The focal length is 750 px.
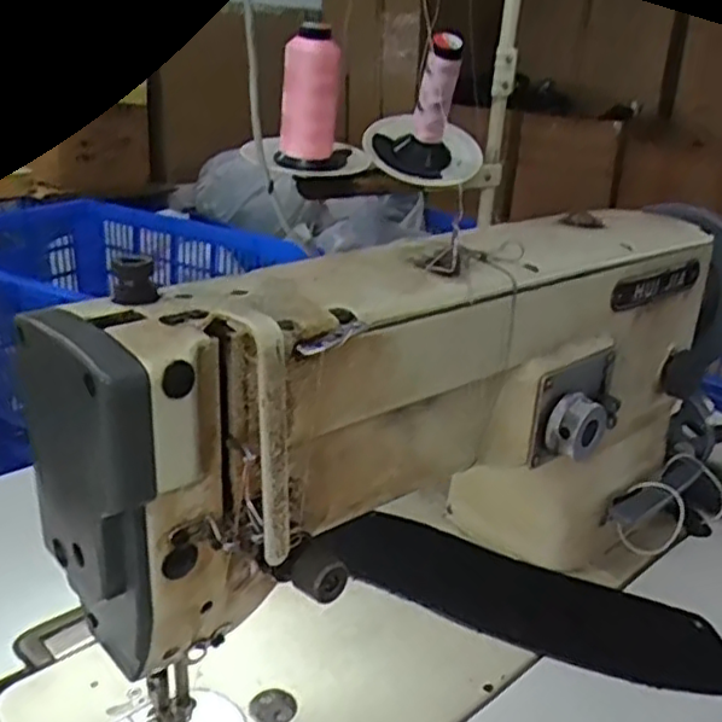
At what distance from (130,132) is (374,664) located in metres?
2.08

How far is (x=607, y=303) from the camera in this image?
445 mm

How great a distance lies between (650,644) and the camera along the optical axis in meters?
0.46

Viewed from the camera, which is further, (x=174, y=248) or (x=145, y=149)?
(x=145, y=149)

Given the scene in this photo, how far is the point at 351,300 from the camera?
32.7cm

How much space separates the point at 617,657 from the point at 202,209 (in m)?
2.23

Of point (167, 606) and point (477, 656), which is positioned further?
point (477, 656)

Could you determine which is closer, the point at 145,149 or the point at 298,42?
the point at 298,42

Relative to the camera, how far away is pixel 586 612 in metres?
0.49

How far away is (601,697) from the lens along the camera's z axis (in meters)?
0.42

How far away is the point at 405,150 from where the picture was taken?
2.501 ft

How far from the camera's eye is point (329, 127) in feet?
2.33

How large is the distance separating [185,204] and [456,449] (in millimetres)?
2228

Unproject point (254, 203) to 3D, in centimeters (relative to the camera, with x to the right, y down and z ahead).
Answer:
(-34.0, -50.2, 239.4)

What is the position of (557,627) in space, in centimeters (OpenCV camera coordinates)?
(12.4, 16.8, 47.5)

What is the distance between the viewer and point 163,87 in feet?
7.45

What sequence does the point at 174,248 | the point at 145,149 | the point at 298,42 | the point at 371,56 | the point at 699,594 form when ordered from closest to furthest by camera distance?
the point at 699,594, the point at 298,42, the point at 371,56, the point at 174,248, the point at 145,149

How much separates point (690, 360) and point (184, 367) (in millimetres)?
410

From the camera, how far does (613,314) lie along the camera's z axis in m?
0.46

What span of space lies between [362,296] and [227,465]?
3.71 inches

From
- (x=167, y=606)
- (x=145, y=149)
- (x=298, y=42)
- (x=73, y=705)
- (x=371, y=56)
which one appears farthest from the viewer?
(x=145, y=149)

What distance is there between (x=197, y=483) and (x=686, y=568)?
37.8 centimetres

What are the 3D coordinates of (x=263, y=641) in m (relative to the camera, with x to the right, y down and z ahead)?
(-0.058, 0.167, 0.447)
